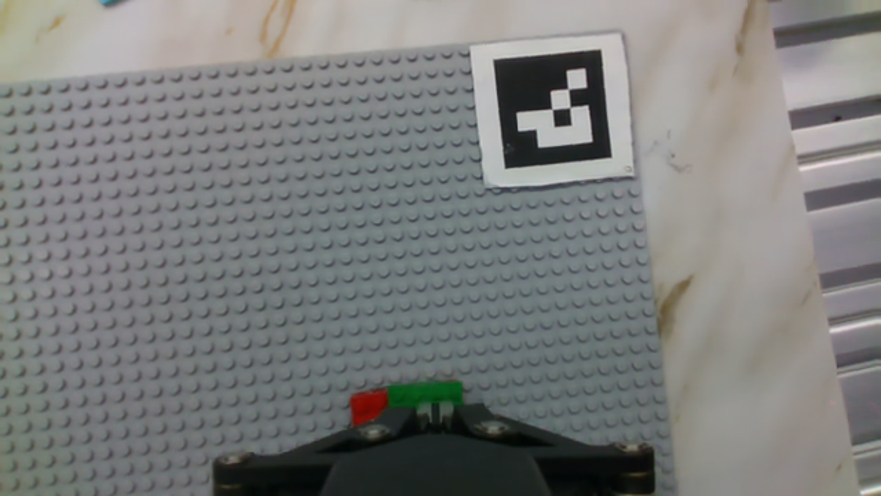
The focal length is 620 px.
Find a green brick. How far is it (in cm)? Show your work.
Location: (408, 394)
Edges: (389, 396), (461, 392)
Size in the image = √((461 - 389)² + (396 - 392)²) = 72 px
Physical size ≈ 3.2 cm
Distance = focal length × physical size / size in the image = 620 × 3.2 / 72 = 27.6 cm
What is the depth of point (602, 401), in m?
0.29
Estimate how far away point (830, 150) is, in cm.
30.1
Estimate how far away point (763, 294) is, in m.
0.30
